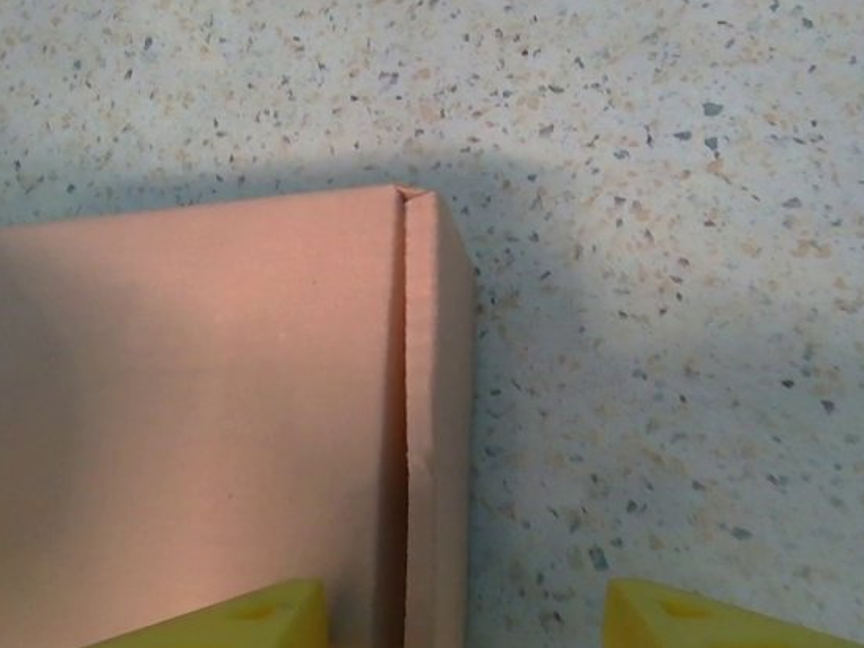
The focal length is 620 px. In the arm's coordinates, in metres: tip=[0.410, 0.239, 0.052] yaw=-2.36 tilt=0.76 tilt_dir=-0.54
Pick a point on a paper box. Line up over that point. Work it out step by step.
Paper box: at (208, 401)
Where the gripper would land: (505, 592)
Offset right in the image ≈ -0.046 m
Offset up in the image ≈ 0.034 m
Image right, in the arm's axes = (cos(yaw), sin(yaw)) = (cos(-2.36), sin(-2.36)) = (-0.710, -0.704)
Image up, in the arm's axes = (-sin(yaw), cos(yaw)) = (0.704, -0.710)
Move = offset right × image right + offset up × image up = -0.046 × (-0.710, -0.704) + 0.034 × (0.704, -0.710) = (0.057, 0.008) m
Goal = tip + move = (0.410, 0.239) + (0.057, 0.008) = (0.467, 0.247) m
Distance to move = √(0.057² + 0.008²) = 0.058 m
Lined up to begin with (within 0.02 m)? 0.058 ≥ 0.02, so no
